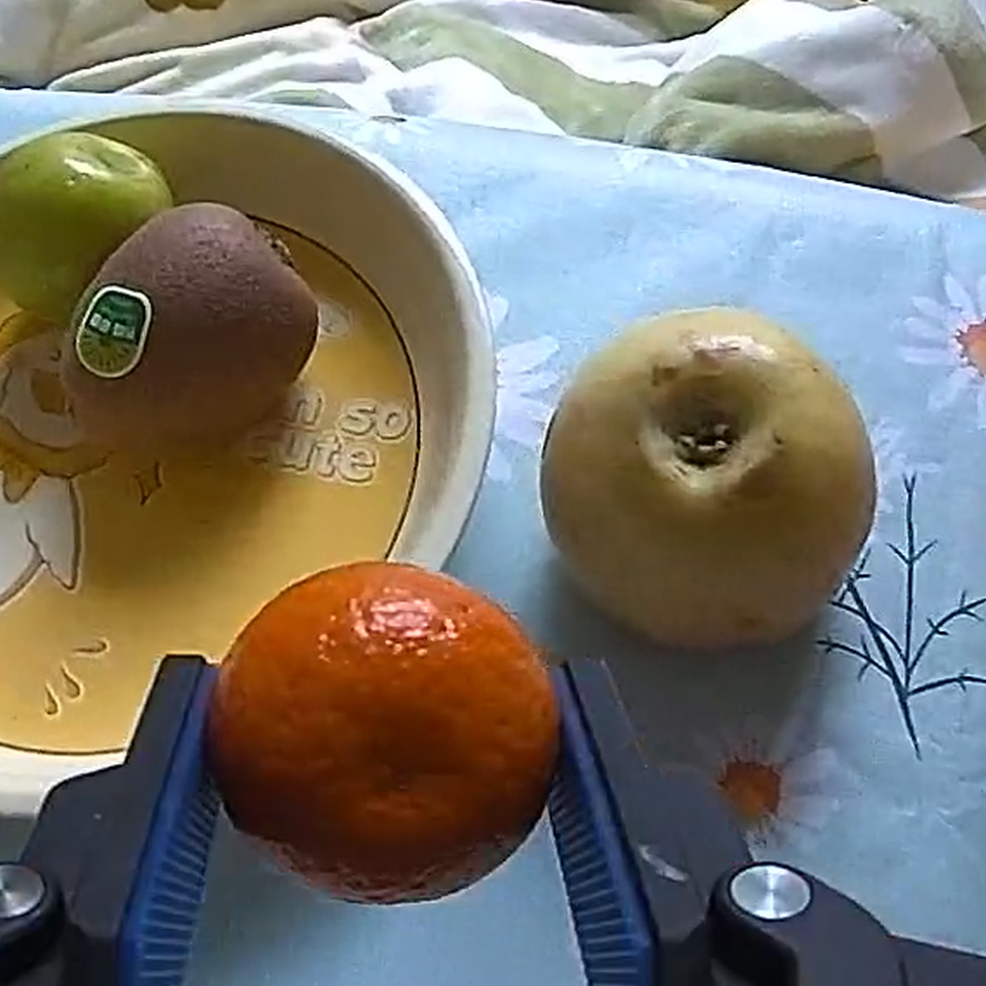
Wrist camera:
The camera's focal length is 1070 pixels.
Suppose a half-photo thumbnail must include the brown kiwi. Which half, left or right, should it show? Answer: Left.
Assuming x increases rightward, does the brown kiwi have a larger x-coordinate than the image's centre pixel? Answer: No.
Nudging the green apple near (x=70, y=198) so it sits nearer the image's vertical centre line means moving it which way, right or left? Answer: Right.
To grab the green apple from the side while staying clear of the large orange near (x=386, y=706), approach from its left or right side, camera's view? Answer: Left.
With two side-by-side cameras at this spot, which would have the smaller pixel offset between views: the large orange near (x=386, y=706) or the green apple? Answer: The green apple.
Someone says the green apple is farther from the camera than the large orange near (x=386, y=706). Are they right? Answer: Yes.
